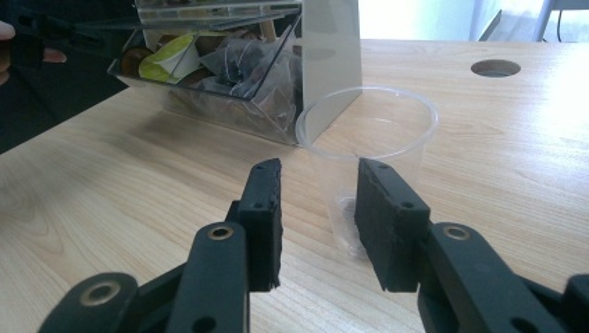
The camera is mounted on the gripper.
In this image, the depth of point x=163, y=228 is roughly 0.26 meters.
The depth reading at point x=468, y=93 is 0.33 meters.
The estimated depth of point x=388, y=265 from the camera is 0.08 meters.
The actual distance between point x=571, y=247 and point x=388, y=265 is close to 0.17 meters.
